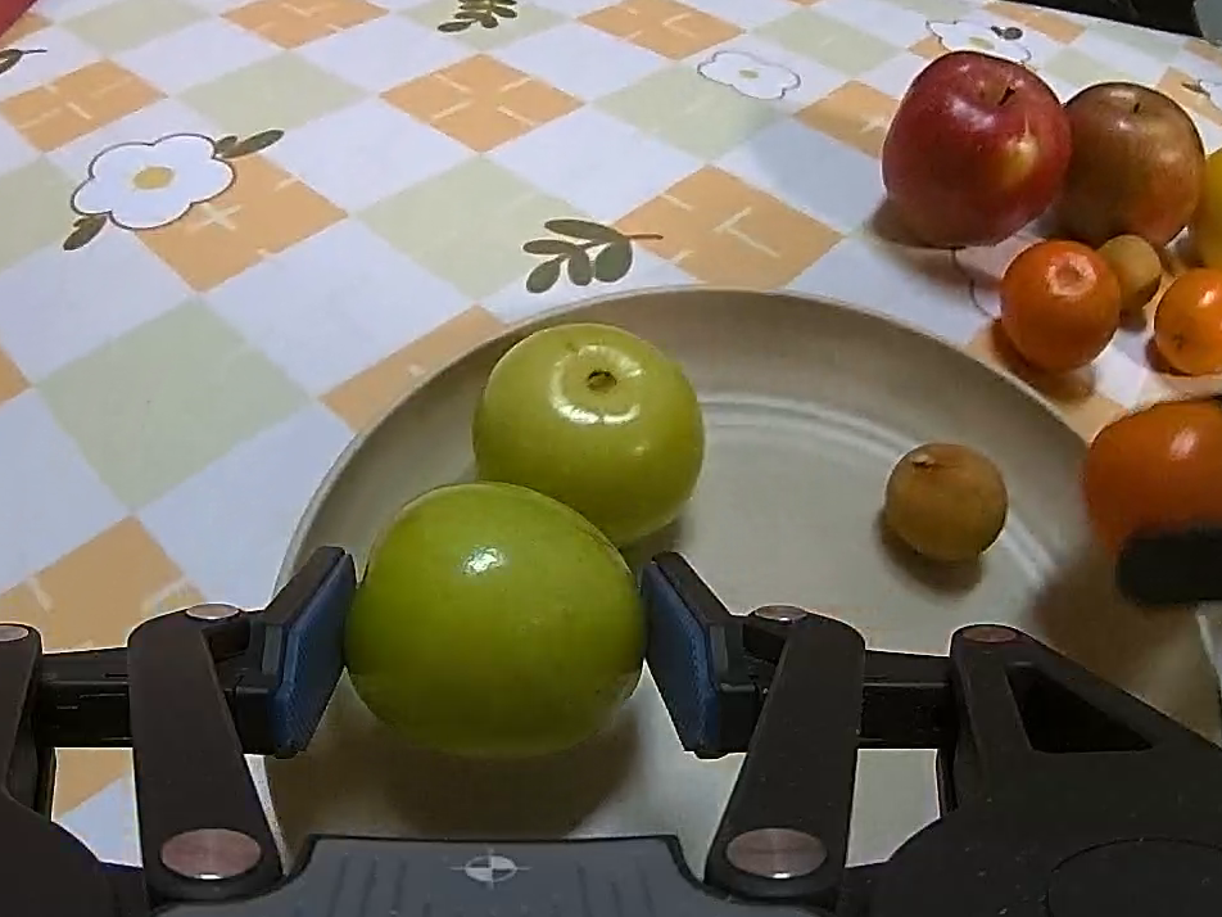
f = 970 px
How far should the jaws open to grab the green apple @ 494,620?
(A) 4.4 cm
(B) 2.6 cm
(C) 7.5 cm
A
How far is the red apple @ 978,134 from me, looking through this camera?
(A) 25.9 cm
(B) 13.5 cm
A
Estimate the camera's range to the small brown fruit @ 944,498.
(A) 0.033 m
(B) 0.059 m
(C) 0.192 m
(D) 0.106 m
C
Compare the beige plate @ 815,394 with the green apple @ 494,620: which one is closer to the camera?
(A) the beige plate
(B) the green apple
B
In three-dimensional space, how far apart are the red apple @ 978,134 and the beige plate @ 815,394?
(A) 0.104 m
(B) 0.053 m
A
